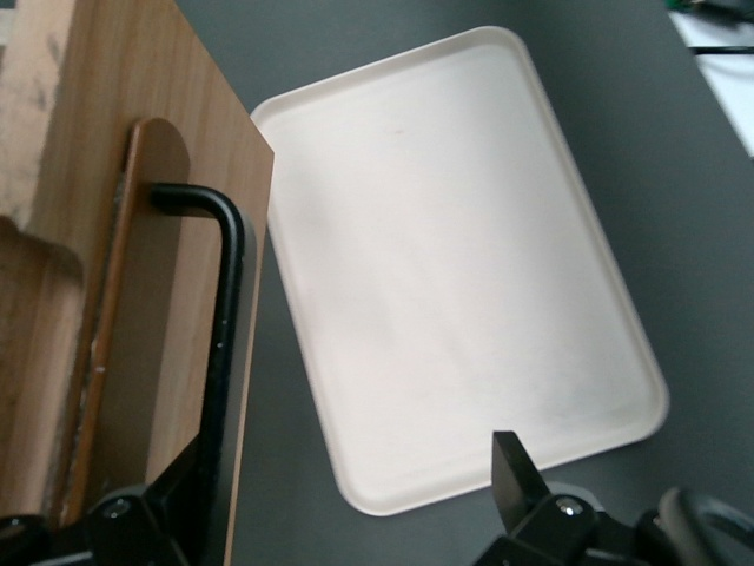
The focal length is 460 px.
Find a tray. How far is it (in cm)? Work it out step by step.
Pixel: (462, 309)
Endpoints: (294, 316), (596, 222)
Apparent size = √((596 - 294)² + (316 - 222)²) = 316 px
Physical size ≈ 28.0 cm
Depth = focal length · physical size / apparent size = 460 · 28.0 / 316 = 40.8 cm
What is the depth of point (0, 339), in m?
0.105
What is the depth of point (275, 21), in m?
0.457
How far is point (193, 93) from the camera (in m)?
0.175
